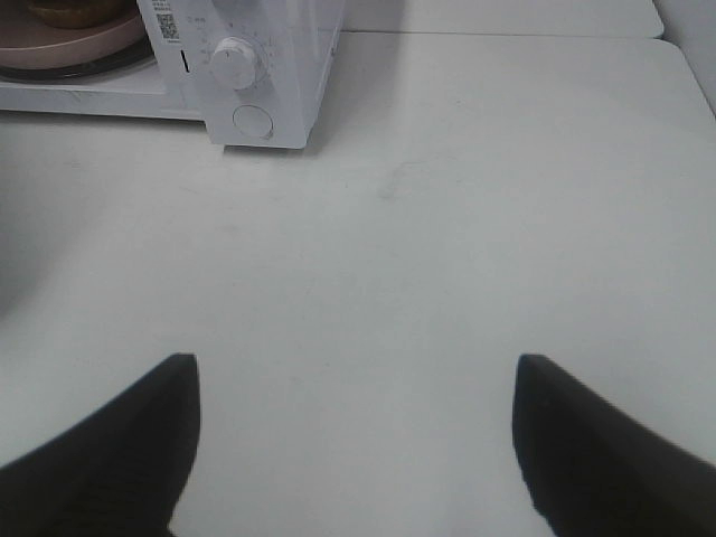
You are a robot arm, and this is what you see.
fingertips to the round button seen at (x=252, y=120), forward component along the approach axis only?
1: 0.902 m
2: 0.191 m
3: 0.415 m
4: 1.960 m
Answer:
3
What about the round control seen at (x=237, y=67), within 0.3 m of the jaw tips?
1: Yes
2: No
Answer:
2
Relative to the hand, does the round button seen at (x=252, y=120) fall on the left or right?
1: right
2: left
Answer:
2
